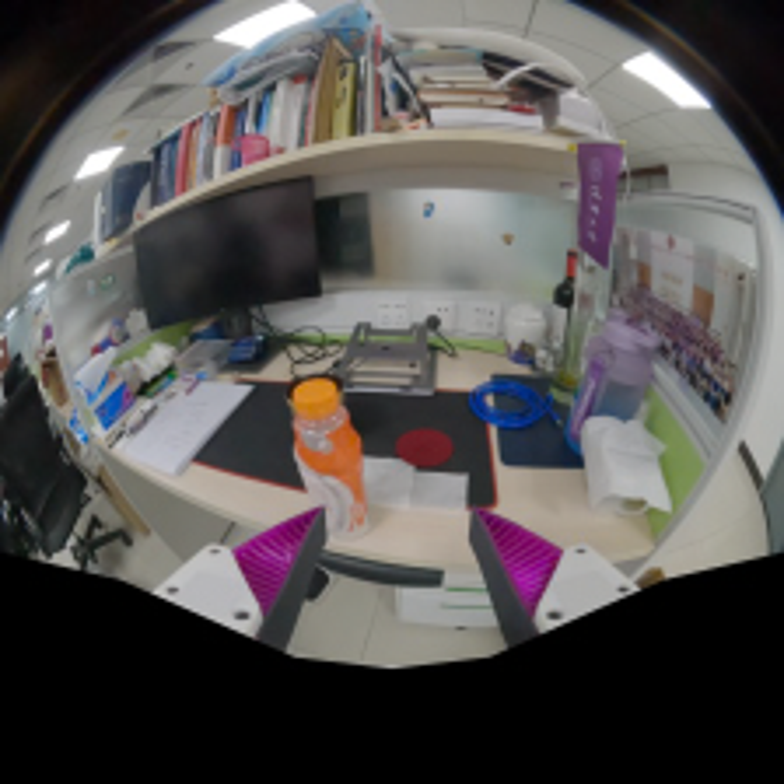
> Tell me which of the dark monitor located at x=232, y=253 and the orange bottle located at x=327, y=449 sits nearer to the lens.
The orange bottle is in front.
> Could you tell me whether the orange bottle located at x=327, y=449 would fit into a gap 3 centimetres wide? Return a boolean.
false
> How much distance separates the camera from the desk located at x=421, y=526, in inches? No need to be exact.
It's 14 inches away.
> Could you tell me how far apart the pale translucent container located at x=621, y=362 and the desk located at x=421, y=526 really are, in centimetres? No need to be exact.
Approximately 33 centimetres.
